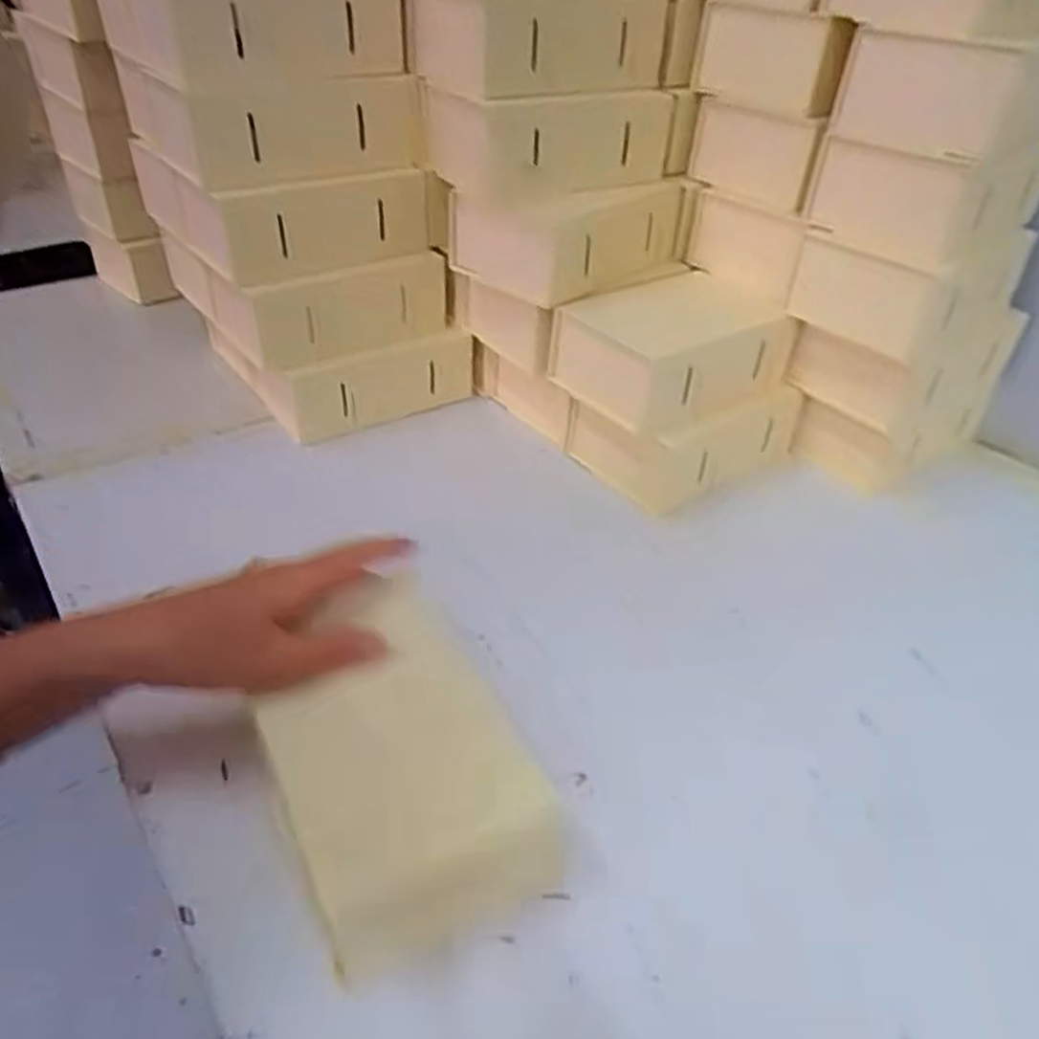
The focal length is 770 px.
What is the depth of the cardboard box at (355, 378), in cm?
68.1
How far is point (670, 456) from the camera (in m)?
0.57
